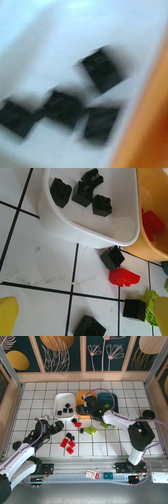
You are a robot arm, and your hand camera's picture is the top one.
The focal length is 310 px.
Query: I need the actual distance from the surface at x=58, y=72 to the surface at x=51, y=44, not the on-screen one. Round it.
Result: 0.04 m
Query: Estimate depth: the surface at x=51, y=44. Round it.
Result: 0.34 m
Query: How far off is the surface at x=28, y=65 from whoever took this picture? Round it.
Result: 0.33 m
